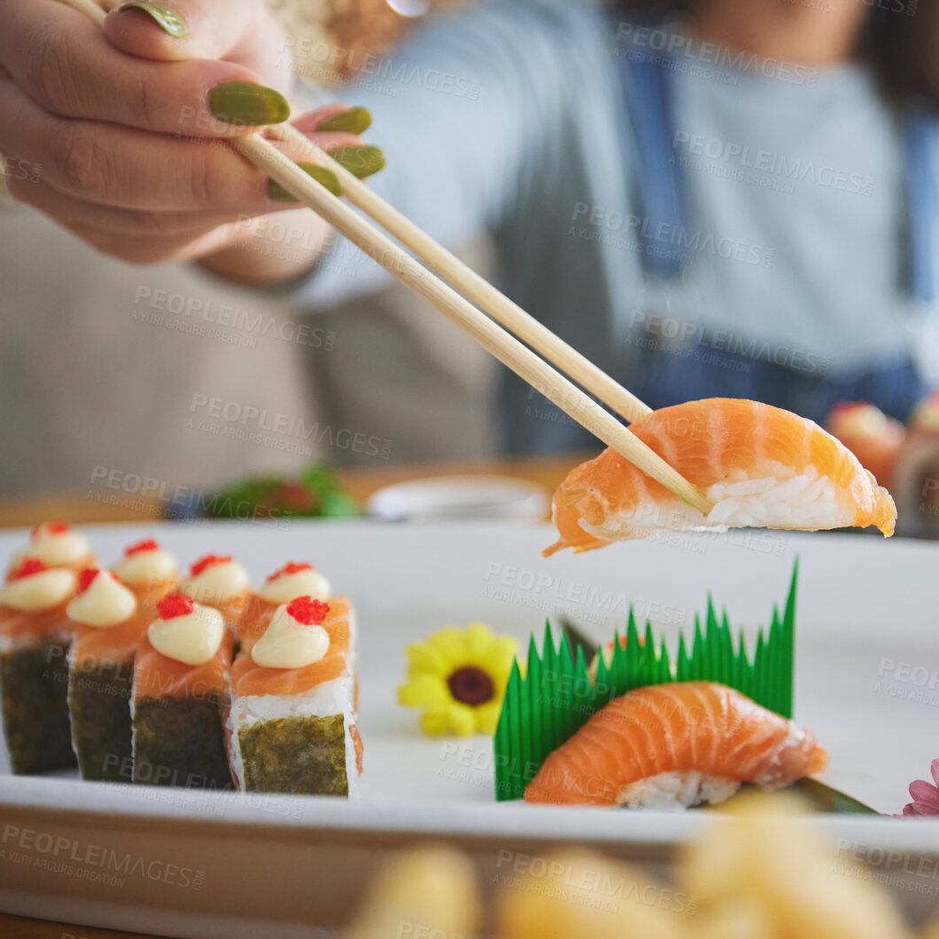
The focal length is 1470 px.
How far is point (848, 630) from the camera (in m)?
0.40
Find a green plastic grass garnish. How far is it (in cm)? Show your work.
Pixel: (631, 669)
Endpoints: (494, 734), (793, 632)
Size in the image = √((793 − 494)² + (734 − 632)²) = 316 px
Actual size ≈ 7.2 cm
Distance = focal length × actual size / size in the image = 1470 × 7.2 / 316 = 33.5 cm
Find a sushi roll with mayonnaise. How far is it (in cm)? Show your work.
Pixel: (103, 674)
Endpoints: (101, 779), (105, 570)
Size in the image = √((105 − 101)² + (779 − 570)²) = 209 px
Actual size ≈ 4.8 cm
Distance = focal length × actual size / size in the image = 1470 × 4.8 / 209 = 33.8 cm
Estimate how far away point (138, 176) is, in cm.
30.1
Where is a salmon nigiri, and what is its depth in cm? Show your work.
Pixel: (729, 475)
Endpoints: (558, 490), (863, 469)
Size in the image = √((863 − 558)² + (490 − 469)²) = 306 px
Actual size ≈ 6.1 cm
Distance = focal length × actual size / size in the image = 1470 × 6.1 / 306 = 29.3 cm
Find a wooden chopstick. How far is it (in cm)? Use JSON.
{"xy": [414, 237], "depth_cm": 30.5}
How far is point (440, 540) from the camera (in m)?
0.45
